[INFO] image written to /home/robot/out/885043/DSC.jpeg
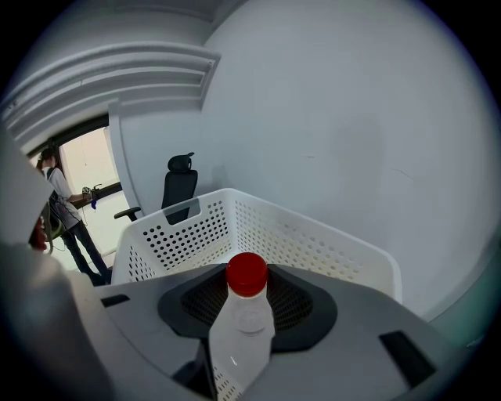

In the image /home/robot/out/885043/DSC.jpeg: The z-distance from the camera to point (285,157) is 67 centimeters.
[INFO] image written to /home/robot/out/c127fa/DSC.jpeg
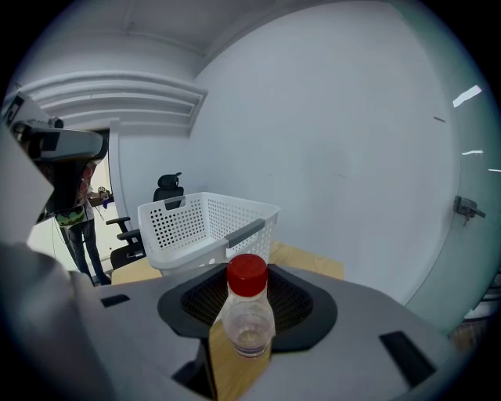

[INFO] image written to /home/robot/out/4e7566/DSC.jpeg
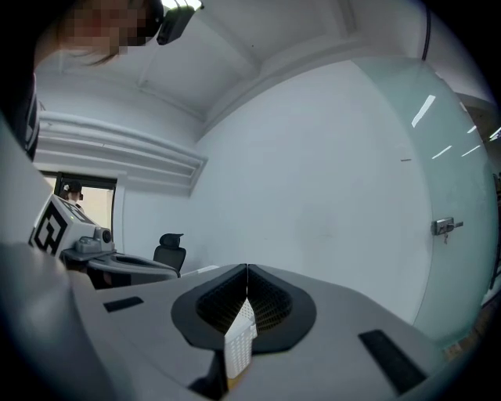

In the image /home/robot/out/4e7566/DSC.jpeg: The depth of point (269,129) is 96 centimeters.
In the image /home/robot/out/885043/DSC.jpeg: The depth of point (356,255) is 13 centimeters.
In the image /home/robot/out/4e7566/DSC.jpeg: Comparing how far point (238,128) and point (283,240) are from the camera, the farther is point (238,128).
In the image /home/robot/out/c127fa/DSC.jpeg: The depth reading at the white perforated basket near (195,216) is 47 centimeters.
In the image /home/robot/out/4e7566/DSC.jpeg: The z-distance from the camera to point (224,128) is 134 centimeters.
